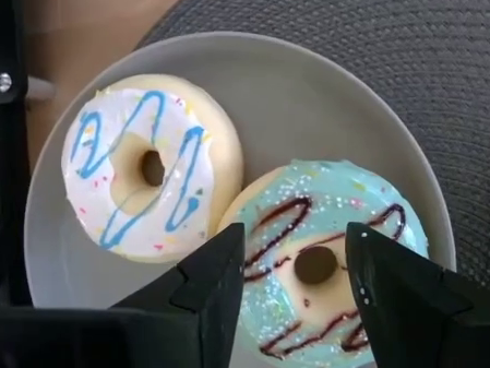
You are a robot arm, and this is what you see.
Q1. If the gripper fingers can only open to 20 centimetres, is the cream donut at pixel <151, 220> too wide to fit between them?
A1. No

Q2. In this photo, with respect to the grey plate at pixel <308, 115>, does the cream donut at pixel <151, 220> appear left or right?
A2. Left

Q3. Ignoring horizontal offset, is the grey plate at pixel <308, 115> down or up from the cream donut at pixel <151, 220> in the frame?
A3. Up

